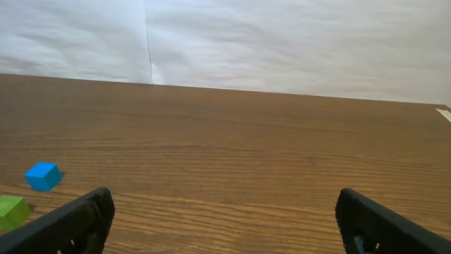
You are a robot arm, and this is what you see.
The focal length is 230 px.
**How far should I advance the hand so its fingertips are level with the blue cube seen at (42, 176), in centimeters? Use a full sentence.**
The approach-axis offset between the TCP and the blue cube seen at (42, 176) is 15.9 cm.

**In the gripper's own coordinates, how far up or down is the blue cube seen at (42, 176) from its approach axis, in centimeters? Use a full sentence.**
The gripper's vertical error to the blue cube seen at (42, 176), expressed in its own frame, is 12.3 cm down.

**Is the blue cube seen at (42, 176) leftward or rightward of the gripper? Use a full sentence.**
Aligning the TCP with the blue cube seen at (42, 176) requires a shift to the left.

